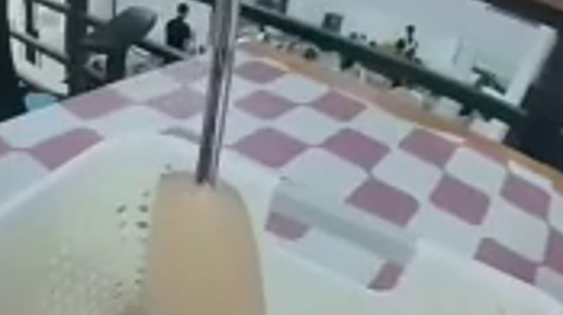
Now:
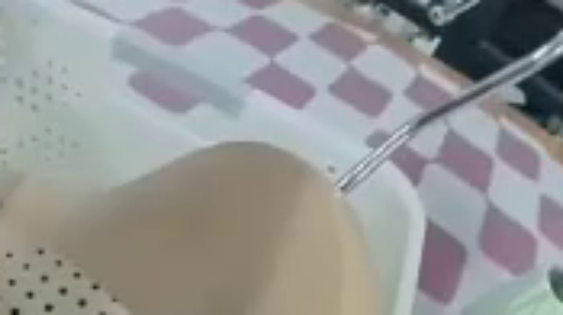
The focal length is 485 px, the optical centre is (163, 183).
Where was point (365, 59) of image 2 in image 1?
[456, 163]
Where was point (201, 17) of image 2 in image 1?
[293, 135]
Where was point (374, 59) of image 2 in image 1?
[465, 162]
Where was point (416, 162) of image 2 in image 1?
[526, 267]
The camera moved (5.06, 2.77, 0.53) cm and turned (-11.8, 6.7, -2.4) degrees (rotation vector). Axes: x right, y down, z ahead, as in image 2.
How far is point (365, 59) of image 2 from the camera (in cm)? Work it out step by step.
Match in image 1: (456, 163)
Lens distortion: too large to triangulate
Depth: about 57.9 cm
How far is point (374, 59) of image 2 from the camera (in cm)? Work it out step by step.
Match in image 1: (465, 162)
Lens distortion: too large to triangulate
Depth: about 58.3 cm
